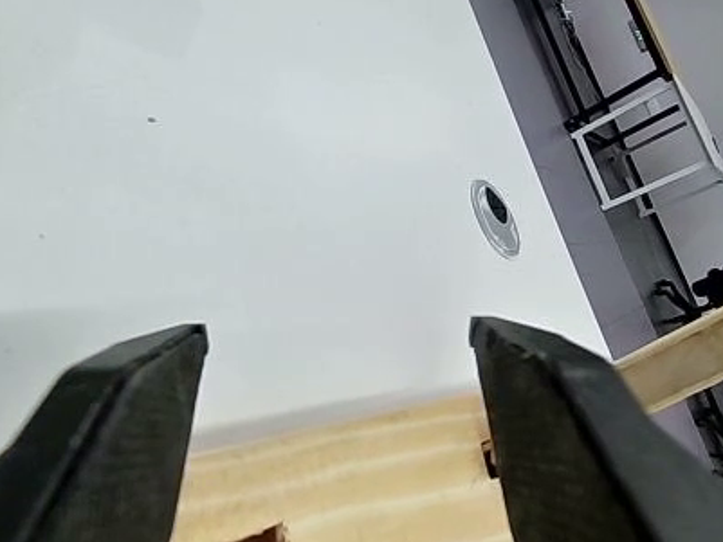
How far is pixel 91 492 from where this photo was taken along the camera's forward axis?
6.0 cm

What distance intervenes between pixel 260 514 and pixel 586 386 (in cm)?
9.1

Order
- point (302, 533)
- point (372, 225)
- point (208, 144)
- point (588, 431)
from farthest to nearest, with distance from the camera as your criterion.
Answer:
point (372, 225), point (208, 144), point (302, 533), point (588, 431)

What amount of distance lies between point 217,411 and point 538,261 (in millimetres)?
278

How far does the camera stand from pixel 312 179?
22.7cm

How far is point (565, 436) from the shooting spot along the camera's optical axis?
66 mm

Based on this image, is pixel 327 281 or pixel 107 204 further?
pixel 327 281

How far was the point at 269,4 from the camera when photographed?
9.78 inches

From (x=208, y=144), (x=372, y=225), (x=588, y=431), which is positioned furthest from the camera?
(x=372, y=225)

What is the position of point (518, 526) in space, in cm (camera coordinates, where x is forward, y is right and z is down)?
(8.1, 2.3, 3.8)

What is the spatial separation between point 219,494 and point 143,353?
0.195 ft

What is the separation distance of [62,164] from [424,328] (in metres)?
0.157

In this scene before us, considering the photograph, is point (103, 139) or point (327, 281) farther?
point (327, 281)

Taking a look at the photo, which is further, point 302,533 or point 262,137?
point 262,137

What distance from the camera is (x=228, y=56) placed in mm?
214

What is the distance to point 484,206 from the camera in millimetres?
344

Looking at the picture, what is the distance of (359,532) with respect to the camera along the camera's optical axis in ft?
0.482

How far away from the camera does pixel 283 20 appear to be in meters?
0.252

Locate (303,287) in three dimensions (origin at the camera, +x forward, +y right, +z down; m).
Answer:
(0.199, -0.021, 0.006)

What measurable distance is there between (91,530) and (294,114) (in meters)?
0.198

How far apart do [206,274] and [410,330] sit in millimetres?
101

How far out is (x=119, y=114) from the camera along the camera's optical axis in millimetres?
168

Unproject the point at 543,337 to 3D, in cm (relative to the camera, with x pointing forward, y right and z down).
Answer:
(8.5, 2.8, 1.0)
